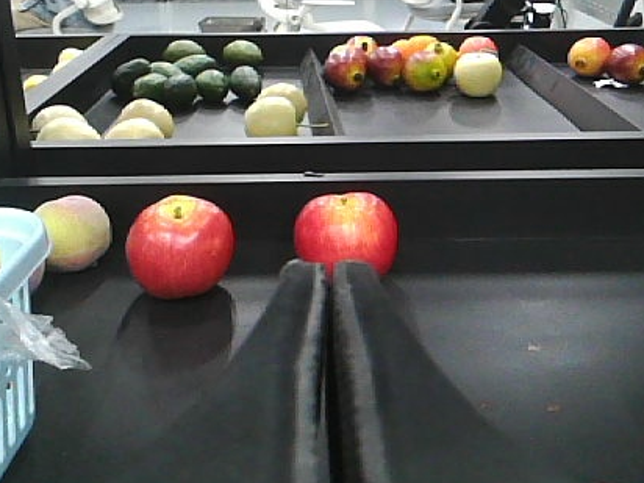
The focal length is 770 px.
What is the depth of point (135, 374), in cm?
60.7
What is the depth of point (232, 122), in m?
1.22
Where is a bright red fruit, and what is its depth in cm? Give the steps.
Location: (338, 227)
Opposite edges: (294, 233), (397, 233)
Span in the image = 397 - 294 = 103 px
Actual span ≈ 9.6 cm
Distance from the camera = focal length × actual span / span in the image = 770 × 9.6 / 103 = 71.8 cm
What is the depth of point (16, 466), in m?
0.51
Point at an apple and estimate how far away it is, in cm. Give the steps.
Location: (182, 239)
Opposite edges: (125, 246), (233, 246)
Span in the image = 233 - 125 = 108 px
Actual span ≈ 9.6 cm
Distance from the camera = focal length × actual span / span in the image = 770 × 9.6 / 108 = 68.4 cm
